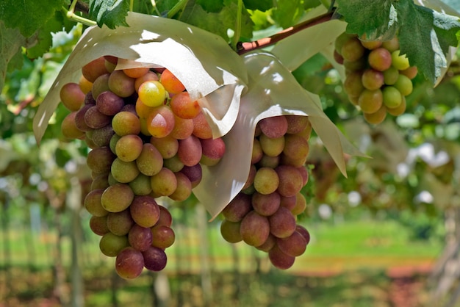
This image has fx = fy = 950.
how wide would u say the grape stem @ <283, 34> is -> Looks like 0.006 m.
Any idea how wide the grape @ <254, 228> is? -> It's about 0.023 m across.
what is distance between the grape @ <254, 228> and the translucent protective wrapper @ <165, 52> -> The distance is about 0.150 m.
